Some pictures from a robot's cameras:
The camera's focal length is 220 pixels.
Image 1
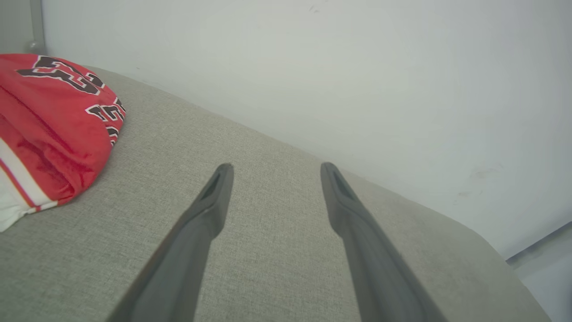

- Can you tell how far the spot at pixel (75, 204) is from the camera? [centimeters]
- I'd estimate 19.3 cm.
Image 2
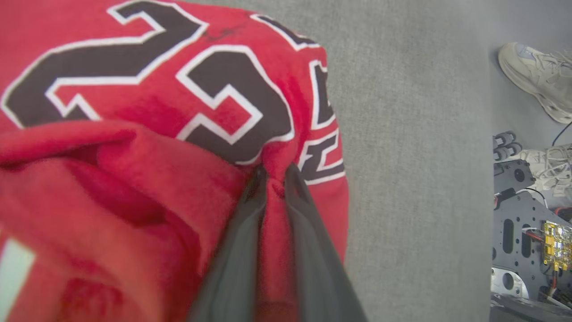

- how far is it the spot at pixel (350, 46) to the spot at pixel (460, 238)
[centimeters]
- Around 15.4 cm.
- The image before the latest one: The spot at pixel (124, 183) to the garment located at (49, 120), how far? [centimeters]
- About 8.6 cm apart.
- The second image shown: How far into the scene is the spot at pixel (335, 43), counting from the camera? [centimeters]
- The spot at pixel (335, 43) sits about 15.6 cm away.
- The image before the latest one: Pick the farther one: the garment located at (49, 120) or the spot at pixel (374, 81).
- The farther one is the spot at pixel (374, 81).
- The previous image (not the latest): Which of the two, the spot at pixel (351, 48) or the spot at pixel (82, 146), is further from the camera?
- The spot at pixel (351, 48), by depth.
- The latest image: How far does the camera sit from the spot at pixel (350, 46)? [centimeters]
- About 15.8 cm from the camera.
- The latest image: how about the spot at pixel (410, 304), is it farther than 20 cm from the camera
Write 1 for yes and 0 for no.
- 0
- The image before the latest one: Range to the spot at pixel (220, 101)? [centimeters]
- It's roughly 63.7 cm from the lens.
